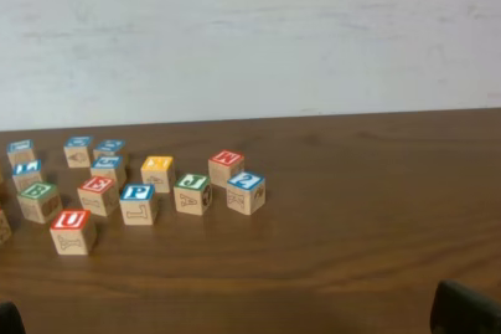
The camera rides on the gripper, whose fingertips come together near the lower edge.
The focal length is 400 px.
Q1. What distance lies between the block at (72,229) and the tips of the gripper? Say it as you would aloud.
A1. twelve inches

